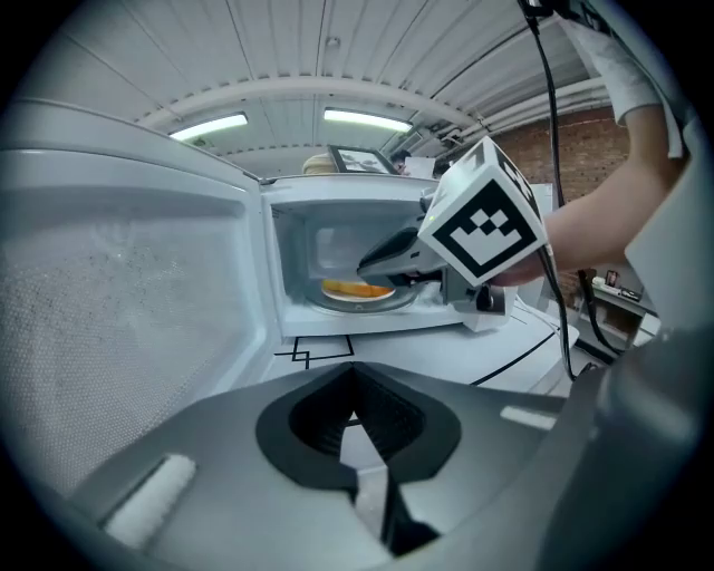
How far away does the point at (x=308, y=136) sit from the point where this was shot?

247.1 cm

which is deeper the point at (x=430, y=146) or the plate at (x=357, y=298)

The point at (x=430, y=146)

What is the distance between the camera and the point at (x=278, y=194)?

20.0 cm

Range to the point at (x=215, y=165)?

10.2 cm

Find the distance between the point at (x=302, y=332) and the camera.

26.7 cm

